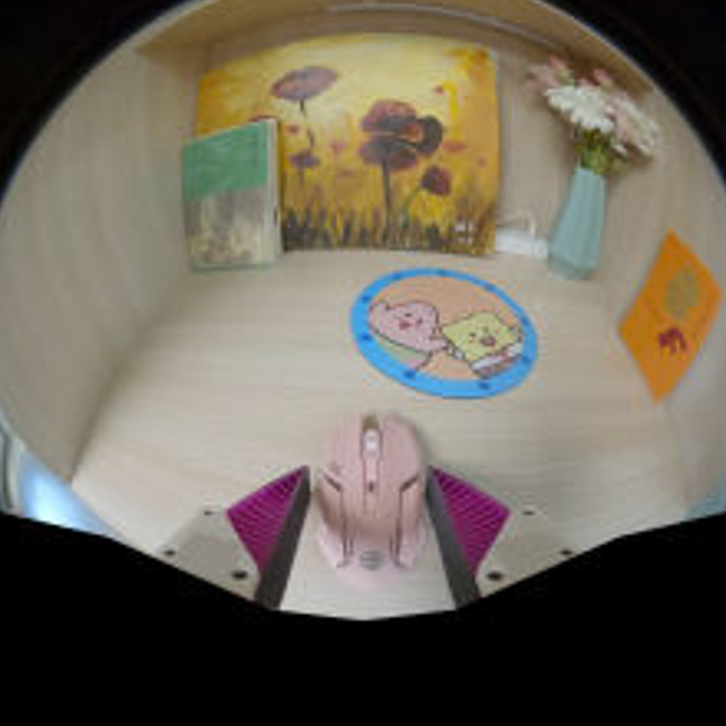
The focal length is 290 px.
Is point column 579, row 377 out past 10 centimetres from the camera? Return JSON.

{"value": true}

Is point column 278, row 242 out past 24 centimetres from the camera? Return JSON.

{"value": true}

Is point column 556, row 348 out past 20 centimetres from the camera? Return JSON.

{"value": true}

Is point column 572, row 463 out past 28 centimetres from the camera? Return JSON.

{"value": false}

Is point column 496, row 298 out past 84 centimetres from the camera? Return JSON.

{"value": false}

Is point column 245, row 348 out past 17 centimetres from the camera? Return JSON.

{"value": true}

